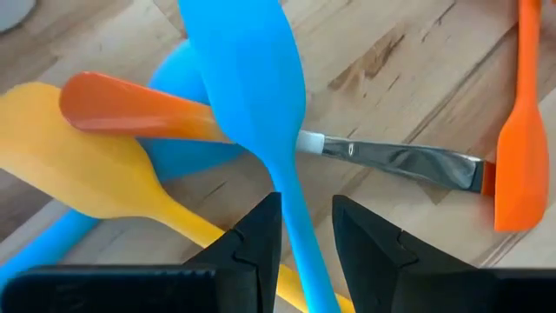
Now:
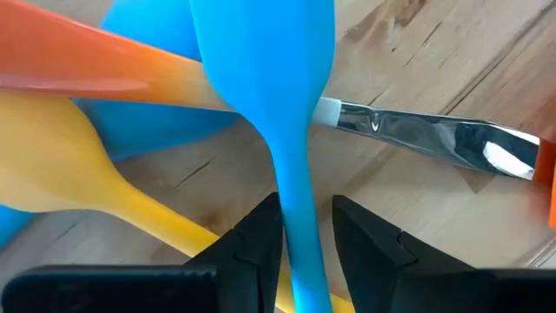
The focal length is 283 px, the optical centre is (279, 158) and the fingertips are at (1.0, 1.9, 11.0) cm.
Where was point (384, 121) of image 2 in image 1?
[359, 148]
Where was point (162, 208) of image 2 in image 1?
[194, 216]
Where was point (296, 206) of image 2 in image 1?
[294, 213]
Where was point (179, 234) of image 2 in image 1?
[205, 236]
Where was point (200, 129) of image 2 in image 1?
[217, 158]
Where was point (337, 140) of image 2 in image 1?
[324, 165]
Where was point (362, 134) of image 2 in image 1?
[342, 159]
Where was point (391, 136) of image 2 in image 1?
[365, 159]
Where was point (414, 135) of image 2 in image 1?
[384, 158]
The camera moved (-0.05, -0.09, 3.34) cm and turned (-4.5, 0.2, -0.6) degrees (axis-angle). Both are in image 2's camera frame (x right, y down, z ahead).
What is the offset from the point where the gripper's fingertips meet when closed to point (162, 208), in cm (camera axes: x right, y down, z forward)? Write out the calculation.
In image 1: (194, 216)
Lens distortion: small
With the camera's turn undone = (194, 216) rotated by (4.5, -0.2, 0.6) degrees = (194, 192)
Parallax in x = 194 - 162 = 32 px
Pixels from centre = 194 - 279 = -85 px
Depth = (focal length · move right - pixels from centre · move ahead) / parallax = (283 · (-0.05) - (-85) · 3.34) / 32 = (-14.15 - (-283.9)) / 32 = 269.75 / 32 = 8.4 cm
Right of the camera = (x - centre x) · depth / focal length = (162 - 279) · 8.4 / 283 = -3.5 cm
Down from the camera = (y - centre y) · depth / focal length = (208 - 158) · 8.4 / 283 = 1.5 cm
Offset = (right, down, depth) - fingertips = (-3.5, 1.5, 8.4) - (1.0, 1.9, 11.0) = (-4.5, -0.4, -2.6) cm
Between the fingers? maybe
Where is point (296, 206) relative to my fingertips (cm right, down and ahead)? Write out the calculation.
In image 1: (294, 213)
Lens distortion: small
With the camera's turn undone = (294, 213) rotated by (4.5, -0.2, 0.6) degrees = (292, 190)
Parallax in y = 190 - 206 = -16 px
Pixels from centre = 190 - 158 = 32 px
Depth = (focal length · move down - pixels from centre · move ahead) / parallax = (283 · (-0.09) - 32 · 3.34) / (-16) = (-25.47 - 106.88) / (-16) = -132.35 / (-16) = 8.3 cm
Right of the camera = (x - centre x) · depth / focal length = (296 - 279) · 8.3 / 283 = 0.5 cm
Down from the camera = (y - centre y) · depth / focal length = (206 - 158) · 8.3 / 283 = 1.4 cm
Offset = (right, down, depth) - fingertips = (0.5, 1.4, 8.3) - (1.0, 1.9, 11.0) = (-0.5, -0.5, -2.7) cm
Between the fingers? maybe
